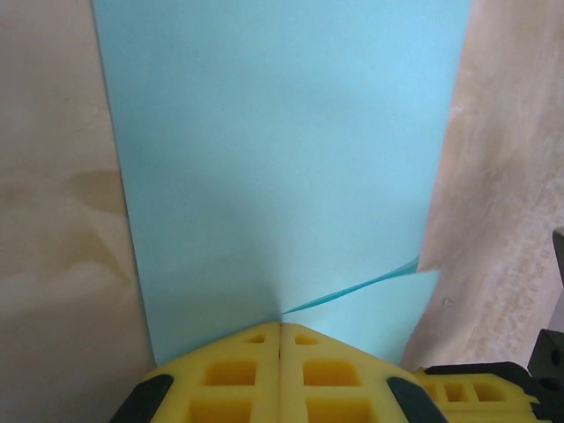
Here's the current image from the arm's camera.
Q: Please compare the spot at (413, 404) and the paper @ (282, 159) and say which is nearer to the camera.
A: The spot at (413, 404) is nearer.
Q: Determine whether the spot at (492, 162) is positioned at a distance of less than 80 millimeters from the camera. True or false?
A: False.
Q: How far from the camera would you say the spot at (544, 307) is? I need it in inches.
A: Maybe 16.6 inches.
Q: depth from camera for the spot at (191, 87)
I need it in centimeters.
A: Around 6.0 centimeters.
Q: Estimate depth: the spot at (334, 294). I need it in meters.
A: The camera is 0.107 meters from the spot at (334, 294).
